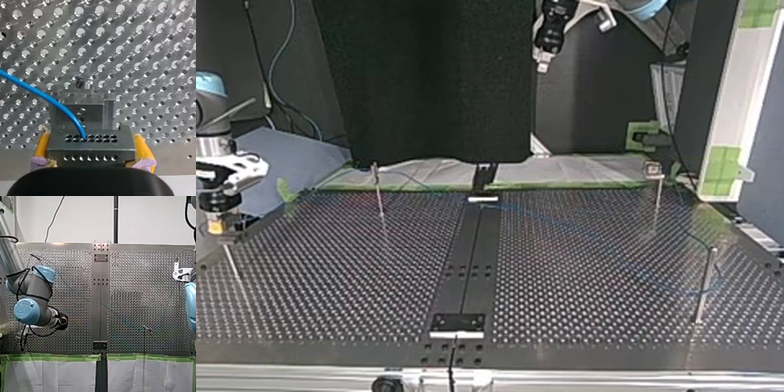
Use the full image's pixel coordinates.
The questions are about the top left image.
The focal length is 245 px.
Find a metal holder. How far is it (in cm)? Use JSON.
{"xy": [82, 112], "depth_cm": 14.9}
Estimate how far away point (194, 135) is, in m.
0.324
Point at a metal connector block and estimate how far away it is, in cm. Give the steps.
Position in the image: (90, 143)
Edges: (48, 148), (134, 147)
Span in pixels = sqrt((134 - 48)^2 + (148 - 147)^2) = 86 px
Real span ≈ 3.9 cm
Distance = focal length * real span / span in pixels = 245 * 3.9 / 86 = 11.1 cm
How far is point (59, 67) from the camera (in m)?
0.272
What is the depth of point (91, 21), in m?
0.244
